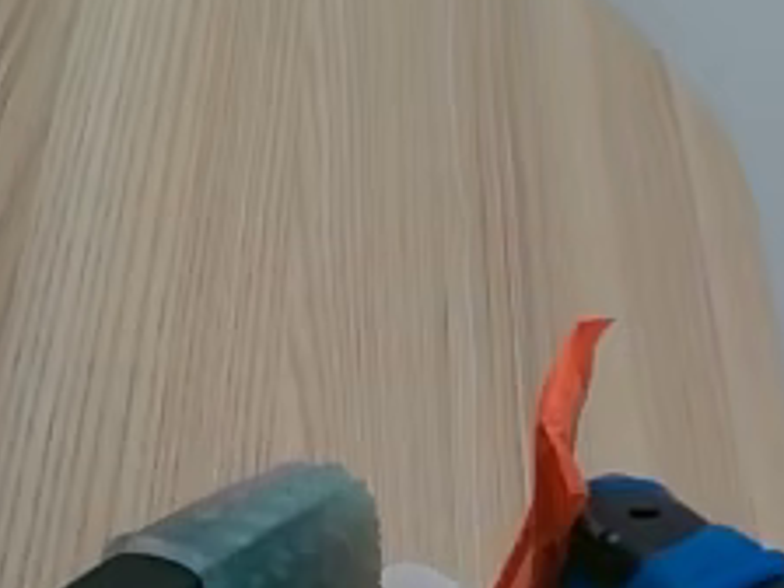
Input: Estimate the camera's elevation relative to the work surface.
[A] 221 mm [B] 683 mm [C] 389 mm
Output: [A] 221 mm
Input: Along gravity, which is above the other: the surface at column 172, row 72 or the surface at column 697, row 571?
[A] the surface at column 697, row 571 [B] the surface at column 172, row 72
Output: [A] the surface at column 697, row 571
